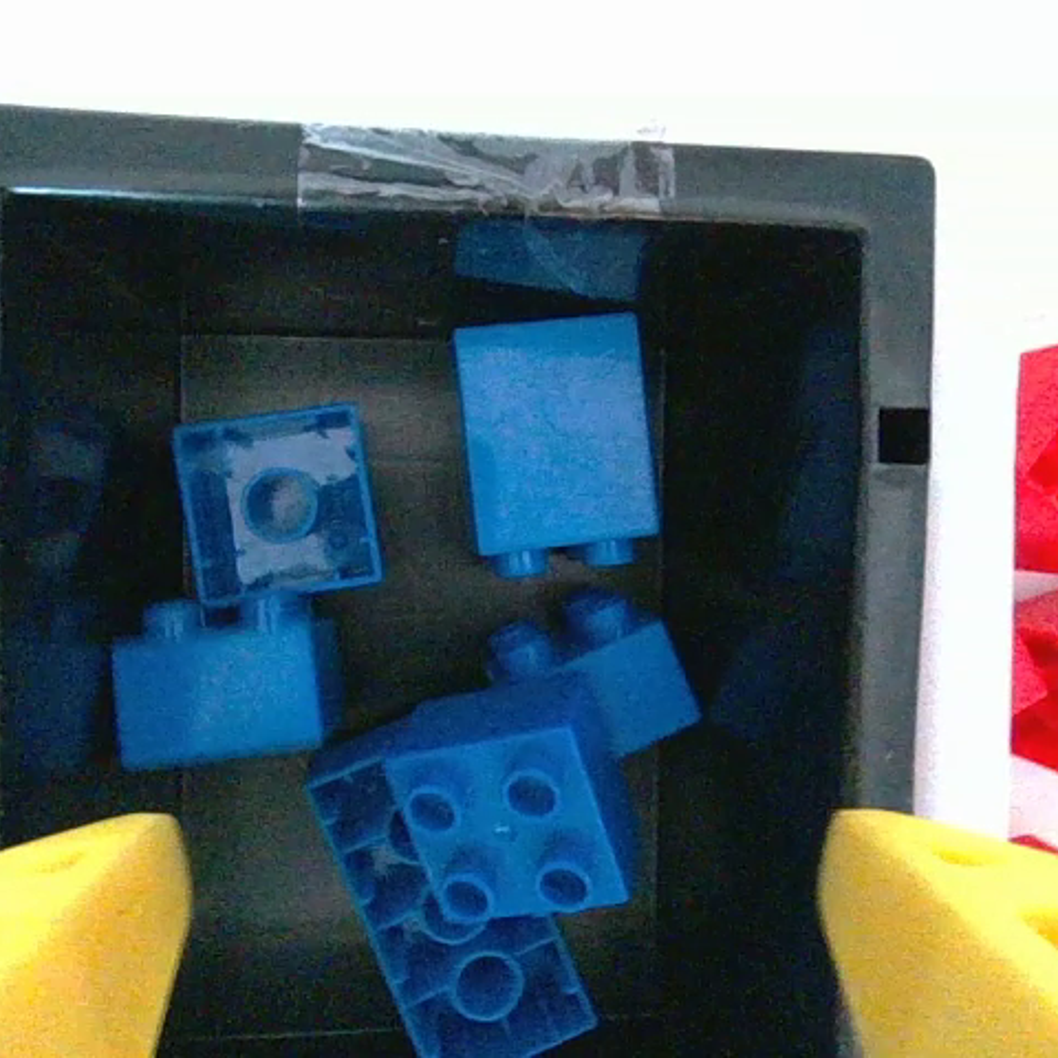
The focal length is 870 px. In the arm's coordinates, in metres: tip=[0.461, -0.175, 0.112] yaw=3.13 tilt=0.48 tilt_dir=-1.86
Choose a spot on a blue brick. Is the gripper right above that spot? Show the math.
Blue brick: pixel (613, 644)
Where the gripper would land: (470, 778)
Error right in the image ~ 0.025 m
Error up in the image ~ 0.017 m
Image right, in the arm's axes = (cos(yaw), sin(yaw)) = (cos(3.13), sin(3.13)) = (-1.000, 0.012)
Image up, in the arm's axes = (-sin(yaw), cos(yaw)) = (-0.012, -1.000)
Move = error right * image right + error up * image up = 0.025 * (-1.000, 0.012) + 0.017 * (-0.012, -1.000) = (-0.025, -0.017) m
New position = tip + move = (0.461, -0.175) + (-0.025, -0.017) = (0.436, -0.192) m
Distance to move = sqrt((-0.025)**2 + (-0.017)**2) = 0.030 m
Lined up (within 0.02 m)? 0.030 >= 0.02, so no
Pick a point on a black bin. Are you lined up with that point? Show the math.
Black bin: pixel (148, 274)
Where the gripper would land: (470, 778)
Error right in the image ~ -0.047 m
Error up in the image ~ 0.074 m
Image right, in the arm's axes = (cos(yaw), sin(yaw)) = (cos(3.13), sin(3.13)) = (-1.000, 0.012)
Image up, in the arm's axes = (-sin(yaw), cos(yaw)) = (-0.012, -1.000)
Move = error right * image right + error up * image up = -0.047 * (-1.000, 0.012) + 0.074 * (-0.012, -1.000) = (0.046, -0.075) m
New position = tip + move = (0.461, -0.175) + (0.046, -0.075) = (0.507, -0.250) m
Distance to move = sqrt(0.046**2 + (-0.075)**2) = 0.088 m
Lined up (within 0.02 m)? 0.088 >= 0.02, so no
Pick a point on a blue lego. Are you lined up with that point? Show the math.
Blue lego: pixel (549, 391)
Where the gripper would land: (470, 778)
Error right in the image ~ 0.015 m
Error up in the image ~ 0.059 m
Image right, in the arm's axes = (cos(yaw), sin(yaw)) = (cos(3.13), sin(3.13)) = (-1.000, 0.012)
Image up, in the arm's axes = (-sin(yaw), cos(yaw)) = (-0.012, -1.000)
Move = error right * image right + error up * image up = 0.015 * (-1.000, 0.012) + 0.059 * (-0.012, -1.000) = (-0.016, -0.059) m
New position = tip + move = (0.461, -0.175) + (-0.016, -0.059) = (0.445, -0.234) m
Distance to move = sqrt((-0.016)**2 + (-0.059)**2) = 0.061 m
Lined up (within 0.02 m)? 0.061 >= 0.02, so no
